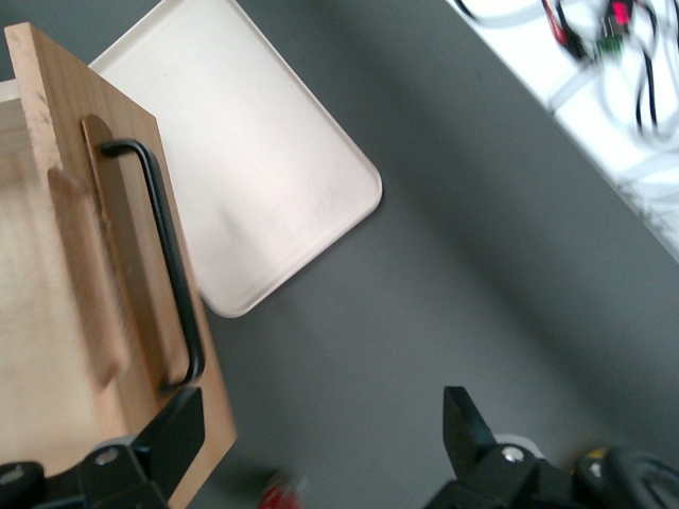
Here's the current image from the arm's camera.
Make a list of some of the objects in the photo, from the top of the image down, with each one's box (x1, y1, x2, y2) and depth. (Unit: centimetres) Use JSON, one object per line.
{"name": "white rectangular tray", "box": [91, 0, 382, 317], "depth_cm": 52.8}
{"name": "red object", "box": [542, 0, 569, 46], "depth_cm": 49.7}
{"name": "wooden drawer box", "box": [0, 24, 236, 507], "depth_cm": 17.6}

